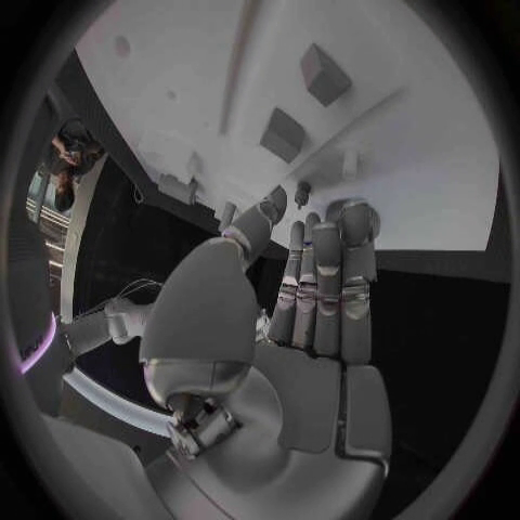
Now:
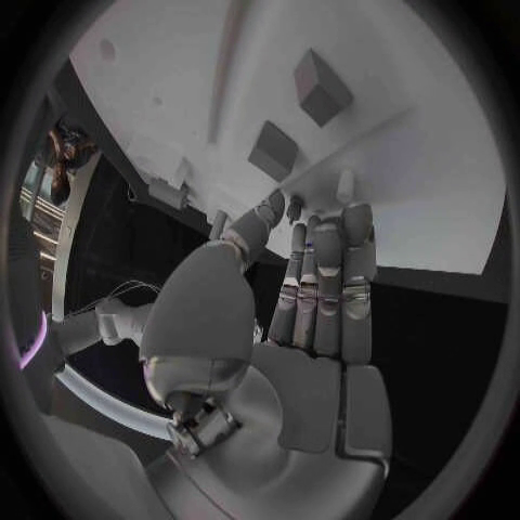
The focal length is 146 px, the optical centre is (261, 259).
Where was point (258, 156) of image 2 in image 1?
[270, 138]
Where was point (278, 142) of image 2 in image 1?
[288, 125]
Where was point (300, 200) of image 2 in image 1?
[307, 185]
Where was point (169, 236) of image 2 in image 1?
[176, 236]
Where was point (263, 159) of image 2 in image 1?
[275, 141]
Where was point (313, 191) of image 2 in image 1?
[320, 172]
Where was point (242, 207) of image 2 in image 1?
[250, 197]
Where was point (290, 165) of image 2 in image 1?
[299, 146]
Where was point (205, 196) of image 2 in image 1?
[214, 190]
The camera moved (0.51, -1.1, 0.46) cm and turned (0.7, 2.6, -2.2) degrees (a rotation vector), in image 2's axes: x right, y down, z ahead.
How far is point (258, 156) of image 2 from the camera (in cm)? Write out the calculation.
Same point in image 1: (270, 138)
Lens distortion: too large to triangulate
Depth: about 6.4 cm
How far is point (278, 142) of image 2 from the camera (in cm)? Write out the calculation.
Same point in image 1: (288, 125)
Lens distortion: too large to triangulate
Depth: about 6.3 cm
